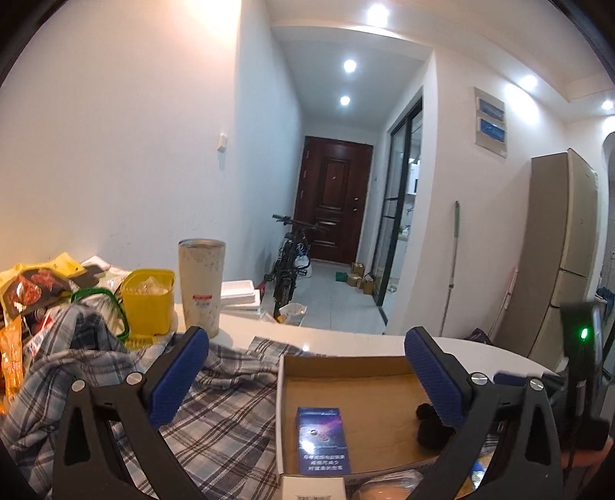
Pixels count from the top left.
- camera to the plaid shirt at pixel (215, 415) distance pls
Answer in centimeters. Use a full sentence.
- The camera sees the plaid shirt at pixel (215, 415) at a depth of 22.3 cm.
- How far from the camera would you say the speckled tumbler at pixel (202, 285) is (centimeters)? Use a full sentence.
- The speckled tumbler at pixel (202, 285) appears at a camera distance of 35.5 cm.
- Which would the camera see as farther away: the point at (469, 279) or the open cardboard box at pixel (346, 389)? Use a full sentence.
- Of the point at (469, 279) and the open cardboard box at pixel (346, 389), the more distant from the viewpoint is the point at (469, 279).
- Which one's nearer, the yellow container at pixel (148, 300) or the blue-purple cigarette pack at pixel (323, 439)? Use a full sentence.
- Measured from the camera, the closer of the yellow container at pixel (148, 300) and the blue-purple cigarette pack at pixel (323, 439) is the blue-purple cigarette pack.
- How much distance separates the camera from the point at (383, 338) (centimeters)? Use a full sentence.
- In camera coordinates, the point at (383, 338) has a depth of 48.0 cm.
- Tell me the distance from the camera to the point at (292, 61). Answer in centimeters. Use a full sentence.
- The camera is separated from the point at (292, 61) by 177.7 cm.
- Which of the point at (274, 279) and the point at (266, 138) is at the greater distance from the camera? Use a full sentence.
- When the point at (274, 279) and the point at (266, 138) are compared by camera distance, the farther is the point at (274, 279).
